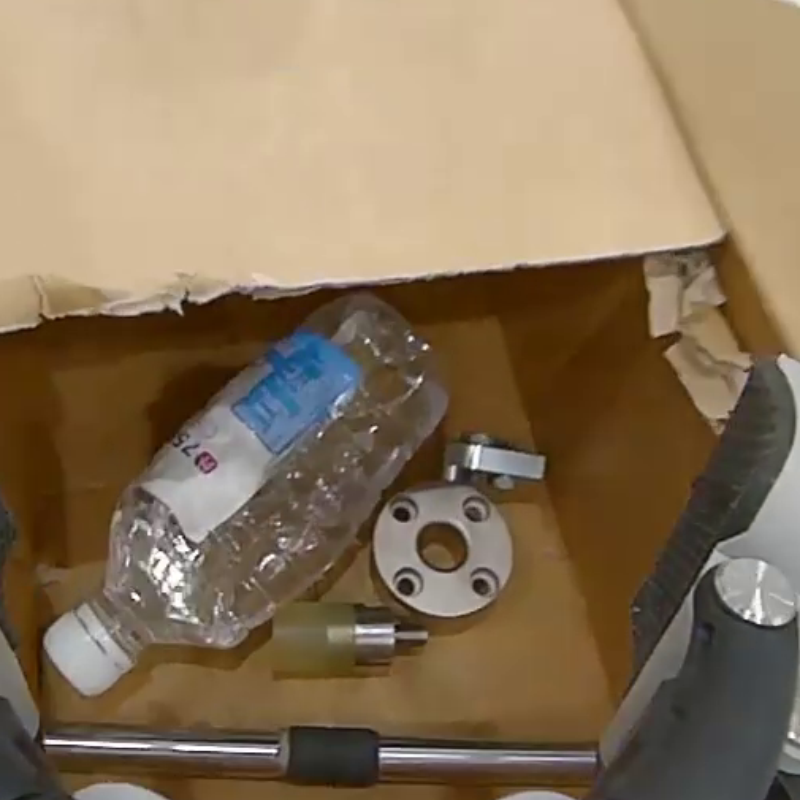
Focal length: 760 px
Can the hand, opened 37 millimeters, get around the round metal flange at <436, 552>? Reply YES or NO. Answer: NO
How far does the small metal block at <496, 460> lie from the point of view of this shot? Answer: Looks like 325 millimeters.
In this image, which is closer: the long steel rod at <325, 756> or the round metal flange at <436, 552>? Answer: The long steel rod is closest.
